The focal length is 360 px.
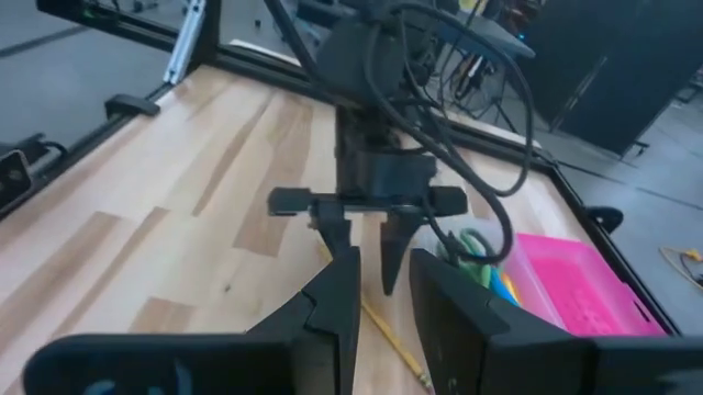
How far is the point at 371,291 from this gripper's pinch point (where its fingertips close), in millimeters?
273

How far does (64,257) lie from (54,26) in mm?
2933

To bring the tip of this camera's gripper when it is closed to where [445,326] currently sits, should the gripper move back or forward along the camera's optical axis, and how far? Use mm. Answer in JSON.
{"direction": "back", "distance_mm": 33}

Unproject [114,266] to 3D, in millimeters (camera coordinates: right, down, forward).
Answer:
(-204, 56, 304)

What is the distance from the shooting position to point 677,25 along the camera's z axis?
309.4 cm

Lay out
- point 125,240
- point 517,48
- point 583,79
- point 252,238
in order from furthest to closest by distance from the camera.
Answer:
point 583,79, point 517,48, point 252,238, point 125,240

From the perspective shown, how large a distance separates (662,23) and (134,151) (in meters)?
4.277

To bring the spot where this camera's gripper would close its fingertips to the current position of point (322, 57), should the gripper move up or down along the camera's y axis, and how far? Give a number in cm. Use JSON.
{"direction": "up", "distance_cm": 12.1}

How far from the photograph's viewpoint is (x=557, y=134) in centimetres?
386.3

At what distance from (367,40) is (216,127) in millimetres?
327

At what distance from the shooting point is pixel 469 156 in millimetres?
704

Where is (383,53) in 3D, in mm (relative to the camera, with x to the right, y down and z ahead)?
(23, -107, 258)

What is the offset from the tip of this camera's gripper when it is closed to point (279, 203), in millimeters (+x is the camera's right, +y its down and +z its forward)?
(-70, -16, 182)

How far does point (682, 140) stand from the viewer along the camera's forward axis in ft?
17.372

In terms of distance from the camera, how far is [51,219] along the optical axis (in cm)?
31.7

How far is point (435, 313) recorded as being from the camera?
83mm

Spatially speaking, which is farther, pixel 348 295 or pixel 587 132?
pixel 587 132

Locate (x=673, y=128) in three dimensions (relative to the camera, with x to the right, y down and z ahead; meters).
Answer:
(4.946, -1.109, 5.443)

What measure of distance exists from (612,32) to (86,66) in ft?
13.863

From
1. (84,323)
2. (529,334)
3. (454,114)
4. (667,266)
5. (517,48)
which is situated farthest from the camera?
(667,266)

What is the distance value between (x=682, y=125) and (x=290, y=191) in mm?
7230

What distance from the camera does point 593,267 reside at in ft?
1.595

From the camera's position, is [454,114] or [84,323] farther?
[454,114]

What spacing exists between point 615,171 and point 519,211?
12.574 ft

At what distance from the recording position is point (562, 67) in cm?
374.3

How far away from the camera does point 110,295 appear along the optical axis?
283 mm
